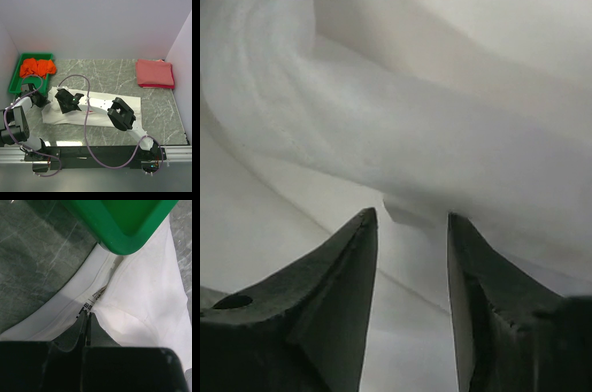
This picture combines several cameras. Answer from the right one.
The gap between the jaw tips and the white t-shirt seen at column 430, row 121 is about 0.034 m.
